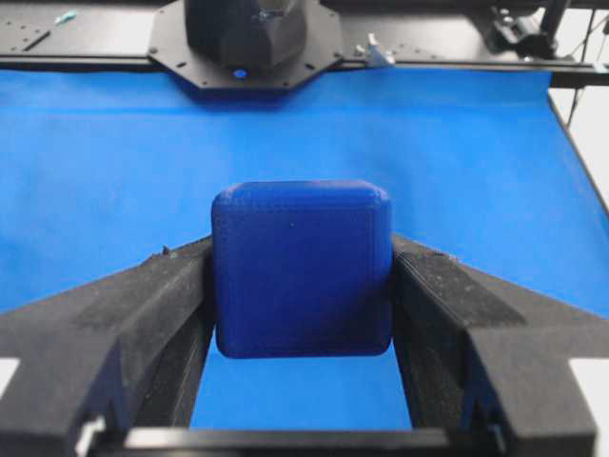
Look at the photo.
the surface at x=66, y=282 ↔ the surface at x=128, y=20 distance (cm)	37
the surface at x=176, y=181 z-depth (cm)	52
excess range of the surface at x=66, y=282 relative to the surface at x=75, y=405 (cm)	36
